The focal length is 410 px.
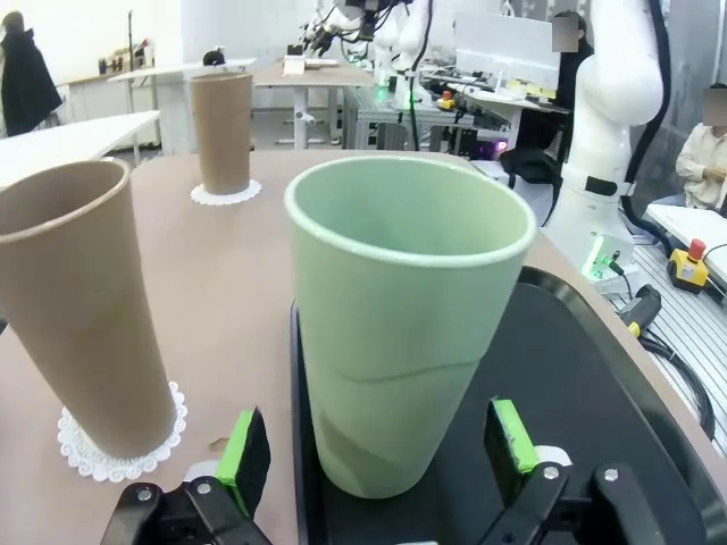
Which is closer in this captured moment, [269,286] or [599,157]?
[269,286]

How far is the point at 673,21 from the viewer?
203.6 centimetres

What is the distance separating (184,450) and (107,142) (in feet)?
2.94

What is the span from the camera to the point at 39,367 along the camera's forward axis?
0.507 ft

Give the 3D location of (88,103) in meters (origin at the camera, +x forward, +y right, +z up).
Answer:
(3.035, -2.550, 1.607)

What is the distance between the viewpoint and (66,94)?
309.3 centimetres

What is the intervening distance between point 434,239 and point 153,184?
0.53 meters

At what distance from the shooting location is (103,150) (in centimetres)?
79.5

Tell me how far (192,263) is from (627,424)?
406 mm

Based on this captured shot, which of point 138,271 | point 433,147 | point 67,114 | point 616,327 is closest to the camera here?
point 138,271

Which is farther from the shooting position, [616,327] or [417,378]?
[616,327]

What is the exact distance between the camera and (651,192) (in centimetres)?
283.6

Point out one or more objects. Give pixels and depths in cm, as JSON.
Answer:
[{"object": "coaster", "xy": [116, 467], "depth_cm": 20.0}]

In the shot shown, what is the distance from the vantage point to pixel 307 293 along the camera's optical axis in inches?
5.19

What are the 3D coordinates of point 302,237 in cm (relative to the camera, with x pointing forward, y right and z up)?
(11.9, -1.7, 1.1)

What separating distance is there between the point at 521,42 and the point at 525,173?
69.2cm

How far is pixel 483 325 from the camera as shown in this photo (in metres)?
0.13

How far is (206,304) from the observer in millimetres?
337
